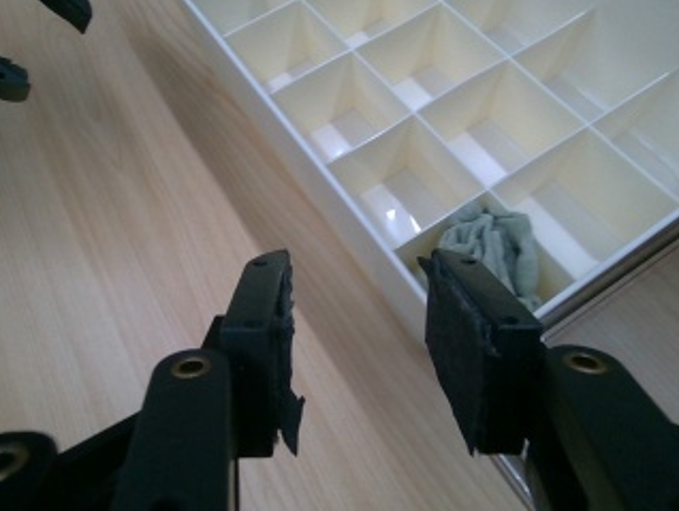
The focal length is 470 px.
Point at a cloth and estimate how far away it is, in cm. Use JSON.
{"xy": [500, 249], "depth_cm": 21.6}
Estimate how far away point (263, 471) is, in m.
0.22
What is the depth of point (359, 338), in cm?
24.6
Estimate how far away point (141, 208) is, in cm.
29.3
